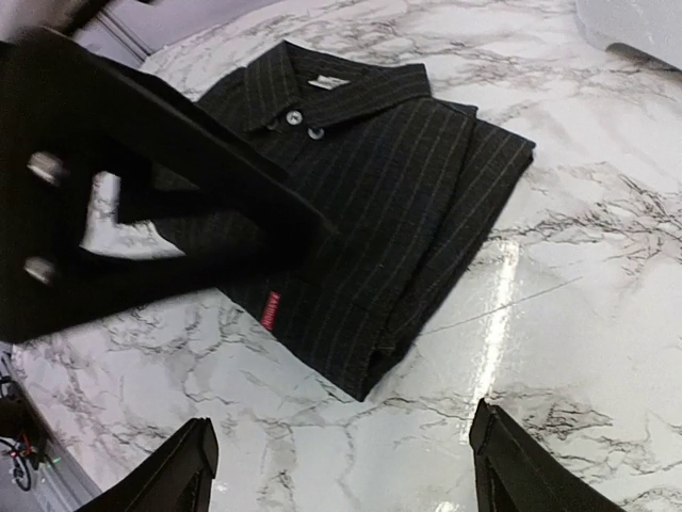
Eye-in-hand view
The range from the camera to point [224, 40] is 51.1 cm.
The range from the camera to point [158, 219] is 15.1 cm.
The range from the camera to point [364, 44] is 34.9 cm.
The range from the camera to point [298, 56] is 31.3 cm.
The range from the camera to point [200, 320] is 29.5 cm.
